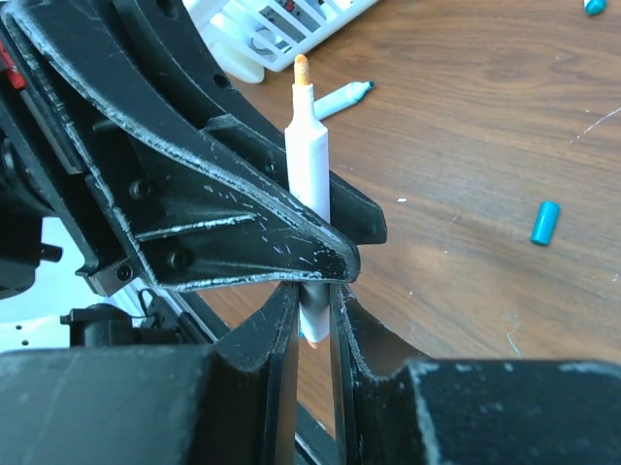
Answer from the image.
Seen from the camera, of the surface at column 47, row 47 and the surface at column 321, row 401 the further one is the surface at column 321, row 401.
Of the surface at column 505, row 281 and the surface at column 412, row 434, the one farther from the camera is the surface at column 505, row 281.
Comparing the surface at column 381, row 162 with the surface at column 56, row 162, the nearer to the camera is the surface at column 56, row 162.
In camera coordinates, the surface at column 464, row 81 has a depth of 0.35 metres.
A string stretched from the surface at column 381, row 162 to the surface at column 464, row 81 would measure 0.10 metres.
